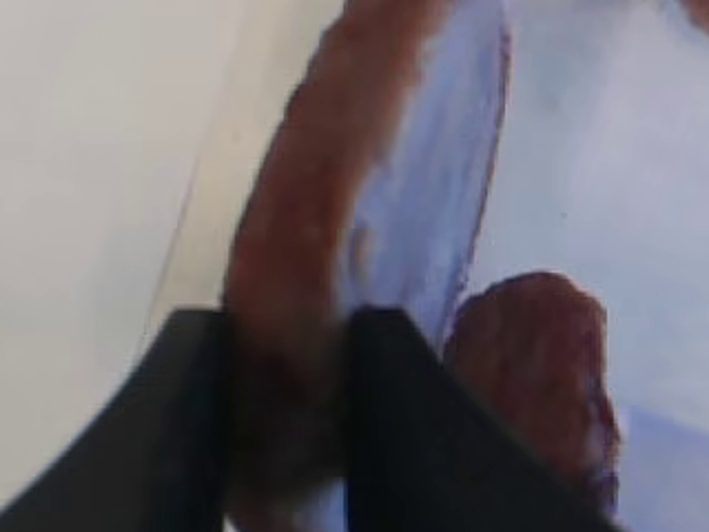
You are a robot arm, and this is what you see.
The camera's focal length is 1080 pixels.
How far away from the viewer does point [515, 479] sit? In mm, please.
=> 86 mm
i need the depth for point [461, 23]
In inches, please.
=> 5 in
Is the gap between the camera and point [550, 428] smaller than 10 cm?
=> No
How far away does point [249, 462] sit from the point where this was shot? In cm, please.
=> 12 cm
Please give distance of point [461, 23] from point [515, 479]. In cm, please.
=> 6 cm
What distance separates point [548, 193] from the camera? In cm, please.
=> 28 cm
